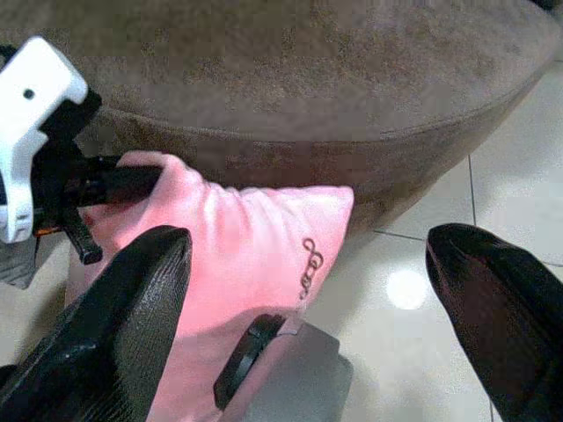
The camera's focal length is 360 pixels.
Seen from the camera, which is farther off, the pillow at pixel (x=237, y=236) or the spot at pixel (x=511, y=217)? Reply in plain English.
The spot at pixel (x=511, y=217) is the farther one.
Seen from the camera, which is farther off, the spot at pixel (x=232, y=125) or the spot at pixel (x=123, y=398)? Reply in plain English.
The spot at pixel (x=232, y=125) is the farther one.
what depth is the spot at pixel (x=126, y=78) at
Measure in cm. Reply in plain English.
Approximately 26.1 cm.
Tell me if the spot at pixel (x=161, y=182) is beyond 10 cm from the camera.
Yes.
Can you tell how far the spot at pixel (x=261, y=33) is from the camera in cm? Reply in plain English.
Its depth is about 26.1 cm.
